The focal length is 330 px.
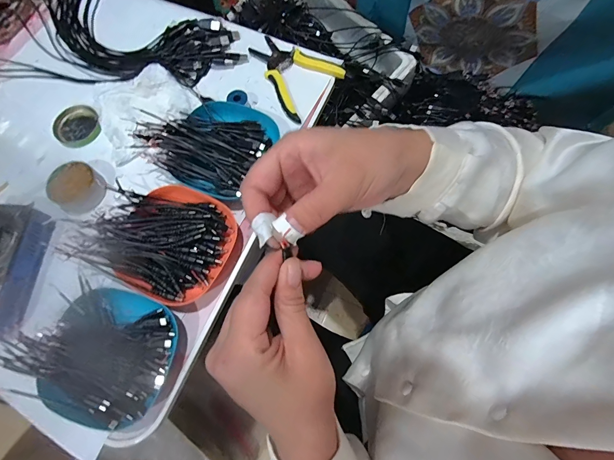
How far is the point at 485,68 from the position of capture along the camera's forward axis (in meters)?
0.845

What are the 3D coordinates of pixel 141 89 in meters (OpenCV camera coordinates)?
(-0.251, -0.213, 0.504)

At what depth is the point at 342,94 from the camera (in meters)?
0.732

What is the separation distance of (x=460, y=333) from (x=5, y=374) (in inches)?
17.73

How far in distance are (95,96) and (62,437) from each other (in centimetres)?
45.6

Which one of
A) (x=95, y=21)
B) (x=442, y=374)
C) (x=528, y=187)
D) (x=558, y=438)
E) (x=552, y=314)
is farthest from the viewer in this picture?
(x=95, y=21)

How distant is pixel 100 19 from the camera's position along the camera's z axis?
56.1 centimetres

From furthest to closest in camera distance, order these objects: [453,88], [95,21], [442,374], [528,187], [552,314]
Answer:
[453,88] → [95,21] → [528,187] → [442,374] → [552,314]

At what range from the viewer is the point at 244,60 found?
52.4 cm

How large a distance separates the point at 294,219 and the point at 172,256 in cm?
24.8

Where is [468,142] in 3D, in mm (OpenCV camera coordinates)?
(130, -70, 267)

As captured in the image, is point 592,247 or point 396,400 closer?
point 592,247

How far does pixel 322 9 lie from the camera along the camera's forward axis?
772 mm

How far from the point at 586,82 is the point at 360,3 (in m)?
0.532

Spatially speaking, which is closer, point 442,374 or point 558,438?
point 558,438

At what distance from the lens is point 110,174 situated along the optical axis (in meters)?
0.478

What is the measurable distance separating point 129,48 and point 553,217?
0.636 meters

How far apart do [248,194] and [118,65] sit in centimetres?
46.3

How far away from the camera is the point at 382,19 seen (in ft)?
2.533

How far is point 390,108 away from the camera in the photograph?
28.96 inches

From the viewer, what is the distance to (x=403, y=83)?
722 millimetres

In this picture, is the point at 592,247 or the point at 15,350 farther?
the point at 15,350

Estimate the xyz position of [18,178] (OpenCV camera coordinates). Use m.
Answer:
(-0.404, -0.073, 0.464)
